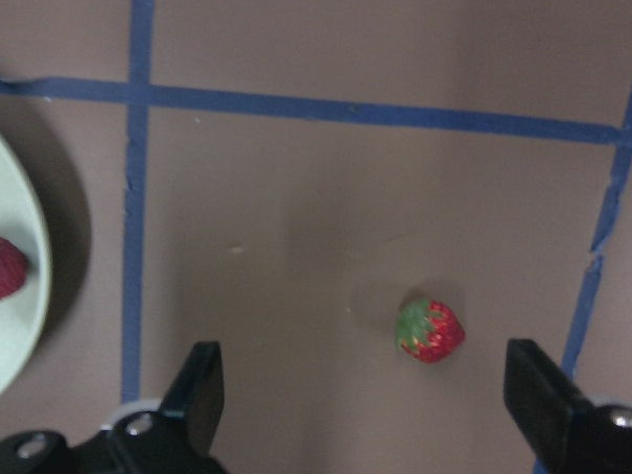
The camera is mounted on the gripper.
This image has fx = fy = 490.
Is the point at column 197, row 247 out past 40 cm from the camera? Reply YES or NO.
NO
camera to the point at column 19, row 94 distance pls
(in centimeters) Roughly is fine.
22 cm
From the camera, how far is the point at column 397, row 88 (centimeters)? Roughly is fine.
23 cm
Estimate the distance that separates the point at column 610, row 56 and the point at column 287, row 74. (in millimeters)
154 mm
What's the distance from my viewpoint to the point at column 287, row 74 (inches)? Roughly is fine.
9 in
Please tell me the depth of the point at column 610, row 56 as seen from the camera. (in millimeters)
229 mm
